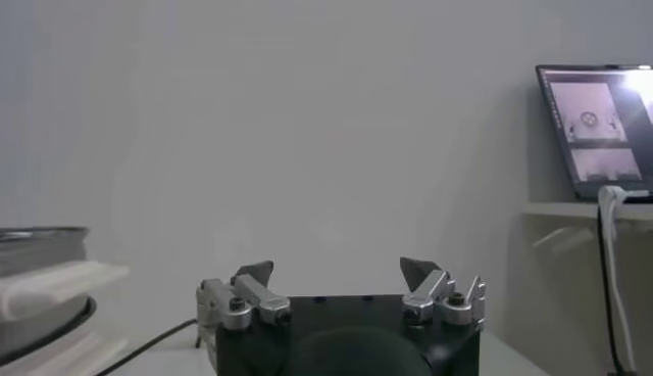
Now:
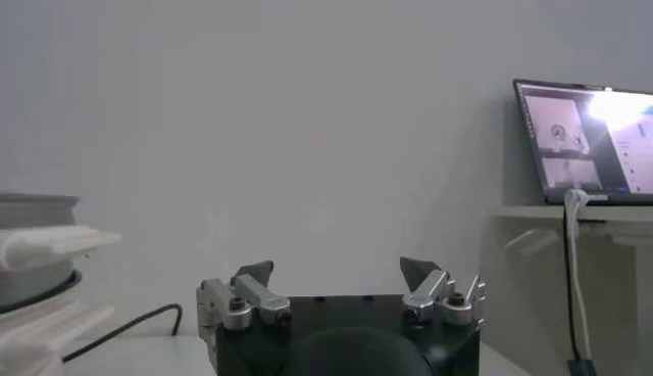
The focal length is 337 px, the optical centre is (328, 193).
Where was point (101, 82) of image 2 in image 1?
[113, 102]
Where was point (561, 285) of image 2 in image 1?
[598, 284]
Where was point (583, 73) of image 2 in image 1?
[616, 51]
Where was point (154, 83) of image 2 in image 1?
[163, 99]
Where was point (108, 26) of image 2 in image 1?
[116, 45]
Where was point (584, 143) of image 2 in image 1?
[619, 130]
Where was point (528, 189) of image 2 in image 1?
[557, 184]
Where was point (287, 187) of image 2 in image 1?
[301, 195]
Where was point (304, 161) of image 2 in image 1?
[317, 168]
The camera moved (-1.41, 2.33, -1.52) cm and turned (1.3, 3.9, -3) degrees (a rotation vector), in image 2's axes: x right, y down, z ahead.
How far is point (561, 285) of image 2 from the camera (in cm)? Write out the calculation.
Same point in image 1: (598, 284)
Lens distortion: small
Corrected for the turn = (598, 284) rotated by (-1.3, -3.9, 3) degrees = (559, 300)
Disparity in y = 300 − 285 = 15 px
Pixels from centre = 300 − 193 = 107 px
Depth = (focal length × move down − pixels from centre × move ahead) / disparity = (337 × 2.33 − 107 × (-1.52)) / 15 = (785.21 − (-162.64)) / 15 = 947.85 / 15 = 63.2 cm
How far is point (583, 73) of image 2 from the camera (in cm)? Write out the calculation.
Same point in image 1: (616, 51)
Lens distortion: small
Corrected for the turn = (616, 51) rotated by (-1.3, -3.9, 3) degrees = (583, 81)
Disparity in y = 81 − 73 = 8 px, too small to triangulate
Depth ≈ 69.3 cm
